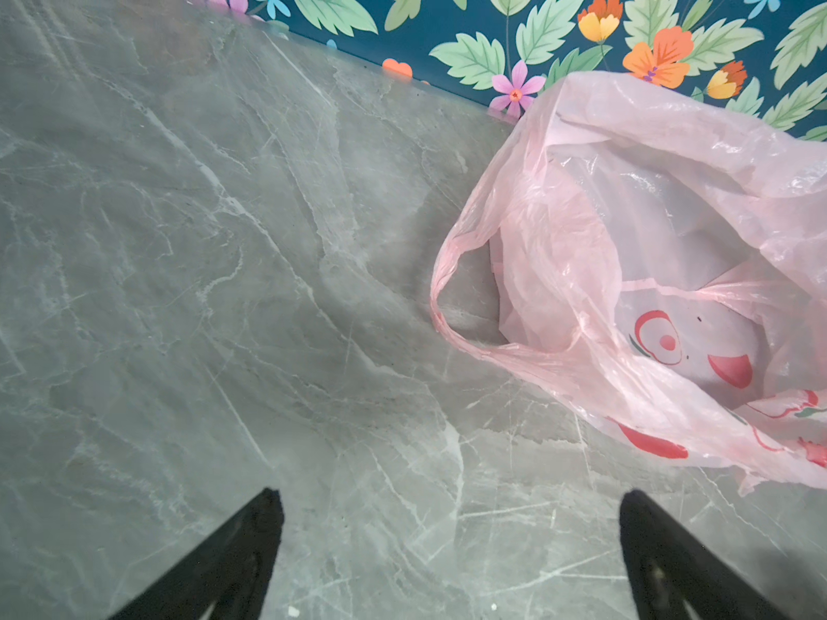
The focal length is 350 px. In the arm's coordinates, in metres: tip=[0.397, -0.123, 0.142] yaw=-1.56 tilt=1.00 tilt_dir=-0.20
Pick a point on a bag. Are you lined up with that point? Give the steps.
Bag: at (719, 311)
Spot straight below the gripper: (384, 514)
Error right in the picture ≈ 0.334 m
Error up in the picture ≈ 0.174 m
Picture right, in the arm's axes = (cos(yaw), sin(yaw)) = (cos(-1.56), sin(-1.56)) = (0.011, -1.000)
Picture up, in the arm's axes = (-sin(yaw), cos(yaw)) = (1.000, 0.011)
Move = error right · picture right + error up · picture up = 0.334 · (0.011, -1.000) + 0.174 · (1.000, 0.011) = (0.178, -0.332) m
Goal = tip + move = (0.397, -0.123) + (0.178, -0.332) = (0.575, -0.455) m
Length of the move = √(0.178² + (-0.332)²) = 0.377 m
Lined up (within 0.02 m)? 0.377 ≥ 0.02, so no
